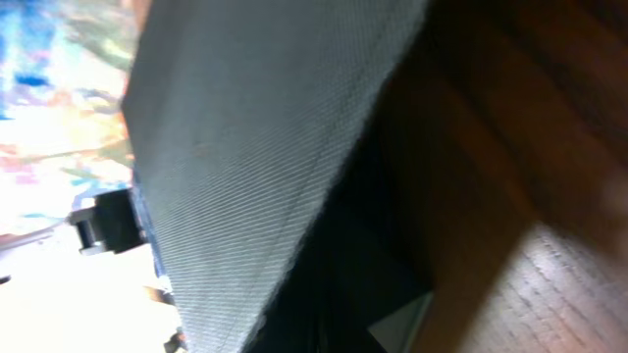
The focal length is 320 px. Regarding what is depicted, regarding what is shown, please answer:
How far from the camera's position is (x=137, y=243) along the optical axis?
46.6 cm

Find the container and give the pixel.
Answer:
[256, 147]

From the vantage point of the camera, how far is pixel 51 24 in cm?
74.3

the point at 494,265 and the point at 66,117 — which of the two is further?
the point at 66,117

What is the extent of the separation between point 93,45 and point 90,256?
2.109 feet

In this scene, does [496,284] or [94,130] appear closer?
[496,284]

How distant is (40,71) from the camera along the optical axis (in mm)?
809

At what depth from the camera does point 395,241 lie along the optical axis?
0.408 feet

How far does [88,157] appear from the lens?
3.571 feet

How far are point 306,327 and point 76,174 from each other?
1.345 metres

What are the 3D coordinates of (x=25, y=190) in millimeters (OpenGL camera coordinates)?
(-973, -53, -1073)

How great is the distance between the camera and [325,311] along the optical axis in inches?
2.67

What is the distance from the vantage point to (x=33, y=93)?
2.767 feet

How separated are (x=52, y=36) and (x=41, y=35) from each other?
0.020 metres

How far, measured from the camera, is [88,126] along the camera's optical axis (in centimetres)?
99.4

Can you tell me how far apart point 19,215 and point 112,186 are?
0.311 m

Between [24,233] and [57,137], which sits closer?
[24,233]

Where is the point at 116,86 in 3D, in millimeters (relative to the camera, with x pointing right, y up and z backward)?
(-576, 262, -935)
